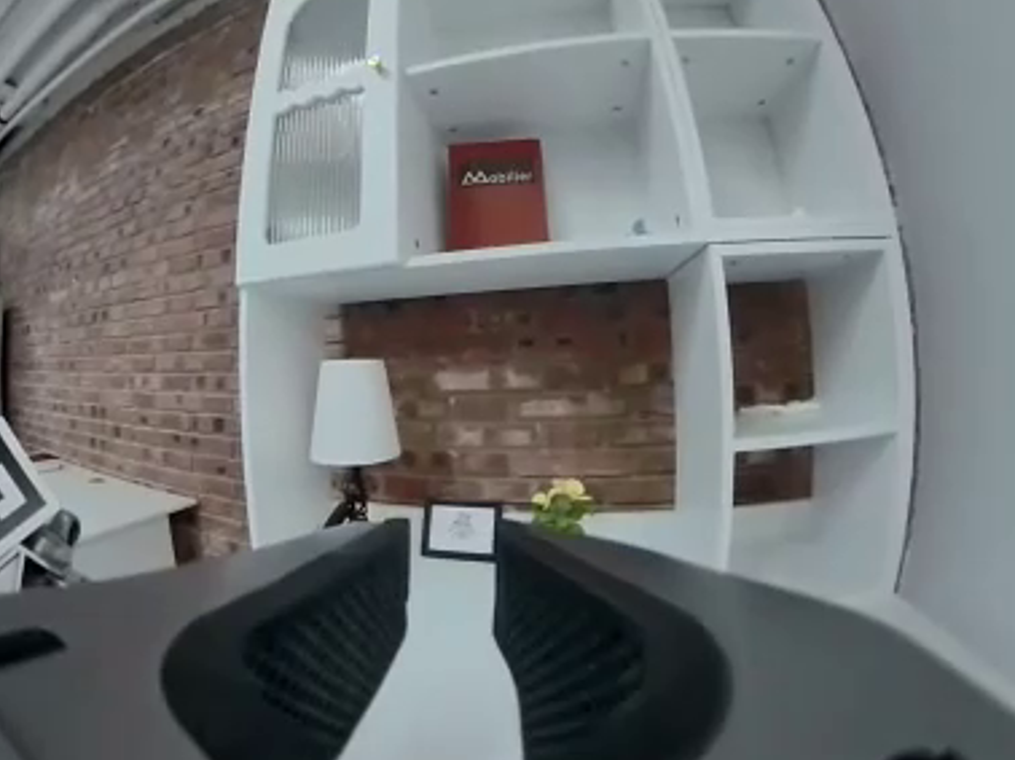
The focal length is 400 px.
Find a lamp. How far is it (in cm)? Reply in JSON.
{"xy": [353, 436], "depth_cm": 63.9}
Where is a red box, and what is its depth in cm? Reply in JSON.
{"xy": [495, 197], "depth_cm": 70.2}
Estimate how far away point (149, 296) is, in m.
1.137
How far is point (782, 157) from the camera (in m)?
0.610
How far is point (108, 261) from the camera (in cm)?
122.8
